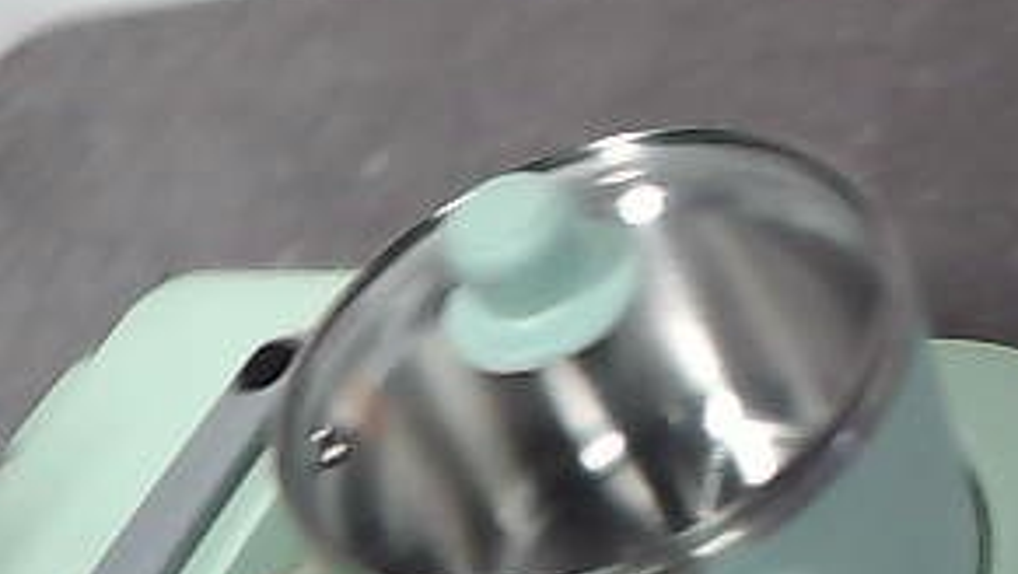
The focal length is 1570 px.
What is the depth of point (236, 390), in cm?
45.3
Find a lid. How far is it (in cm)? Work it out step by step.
Location: (627, 351)
Edge pixels: (317, 545), (869, 205)
Apparent span = sqrt((869 - 317)^2 + (545 - 205)^2) = 648 px
Physical span ≈ 14.7 cm
Depth = focal length * physical span / apparent span = 1570 * 14.7 / 648 = 35.6 cm
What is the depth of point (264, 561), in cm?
44.3
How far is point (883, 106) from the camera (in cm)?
63.6
